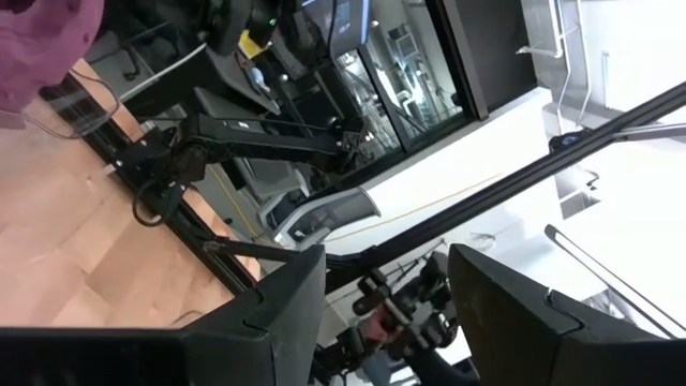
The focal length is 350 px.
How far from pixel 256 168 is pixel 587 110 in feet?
8.626

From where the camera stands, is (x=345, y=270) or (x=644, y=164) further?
(x=644, y=164)

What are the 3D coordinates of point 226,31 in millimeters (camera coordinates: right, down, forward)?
(-132, -182, 380)

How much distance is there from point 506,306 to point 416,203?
3218 millimetres

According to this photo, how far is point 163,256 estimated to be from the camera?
0.585 metres

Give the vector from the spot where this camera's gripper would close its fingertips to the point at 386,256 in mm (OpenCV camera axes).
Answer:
(74, 107, 621)

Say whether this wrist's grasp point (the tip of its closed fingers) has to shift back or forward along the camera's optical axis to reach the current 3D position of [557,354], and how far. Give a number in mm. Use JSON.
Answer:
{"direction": "back", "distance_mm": 55}

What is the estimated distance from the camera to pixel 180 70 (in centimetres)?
95.9

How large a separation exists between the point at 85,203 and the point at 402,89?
2911mm

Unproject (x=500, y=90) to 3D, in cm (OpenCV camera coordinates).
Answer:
(126.8, -87.5, 284.5)

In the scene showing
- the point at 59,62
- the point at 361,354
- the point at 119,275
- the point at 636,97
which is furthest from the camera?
the point at 636,97

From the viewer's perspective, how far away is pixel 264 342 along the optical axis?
0.058 metres

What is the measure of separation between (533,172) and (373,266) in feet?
1.217

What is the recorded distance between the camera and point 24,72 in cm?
28.7

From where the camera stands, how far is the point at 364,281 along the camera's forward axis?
0.741 meters

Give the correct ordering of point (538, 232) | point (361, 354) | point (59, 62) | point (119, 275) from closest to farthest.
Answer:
1. point (59, 62)
2. point (119, 275)
3. point (361, 354)
4. point (538, 232)

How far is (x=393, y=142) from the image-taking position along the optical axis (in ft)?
10.860

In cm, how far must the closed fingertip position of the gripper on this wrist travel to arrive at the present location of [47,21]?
36.6

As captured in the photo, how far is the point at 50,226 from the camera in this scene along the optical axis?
16.26 inches

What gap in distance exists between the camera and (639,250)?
2.516m

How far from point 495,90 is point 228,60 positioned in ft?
7.747

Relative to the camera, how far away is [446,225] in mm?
706

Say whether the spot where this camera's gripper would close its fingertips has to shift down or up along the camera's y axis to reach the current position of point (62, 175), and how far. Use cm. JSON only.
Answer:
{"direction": "up", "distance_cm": 4.8}

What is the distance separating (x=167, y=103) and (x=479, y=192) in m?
0.868

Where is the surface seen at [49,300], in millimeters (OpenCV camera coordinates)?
(-318, 112, 368)

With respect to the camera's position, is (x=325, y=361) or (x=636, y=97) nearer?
(x=325, y=361)

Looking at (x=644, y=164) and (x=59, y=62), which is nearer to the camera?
(x=59, y=62)
